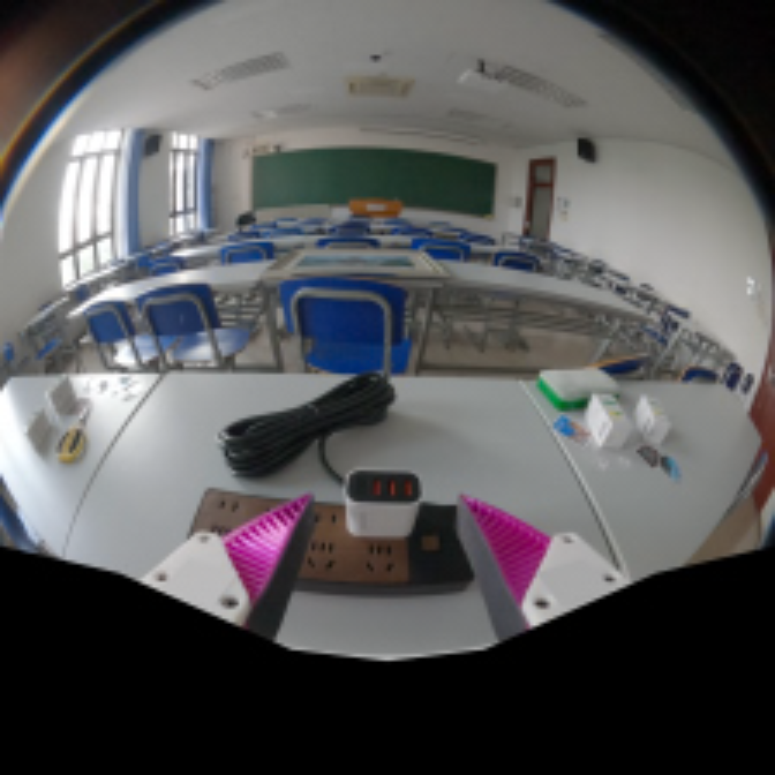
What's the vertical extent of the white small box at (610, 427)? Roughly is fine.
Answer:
Approx. 0.05 m.
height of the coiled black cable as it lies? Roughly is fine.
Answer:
Approx. 0.05 m.
